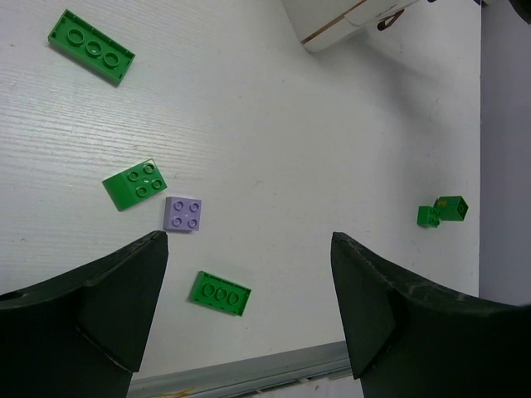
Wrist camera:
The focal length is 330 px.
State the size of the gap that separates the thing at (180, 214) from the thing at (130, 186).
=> Approximately 1.1 centimeters
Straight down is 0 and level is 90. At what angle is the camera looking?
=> Approximately 33°
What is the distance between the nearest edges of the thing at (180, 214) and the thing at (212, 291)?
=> Approximately 4.5 centimeters
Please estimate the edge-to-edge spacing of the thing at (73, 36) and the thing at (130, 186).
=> Approximately 7.5 centimeters
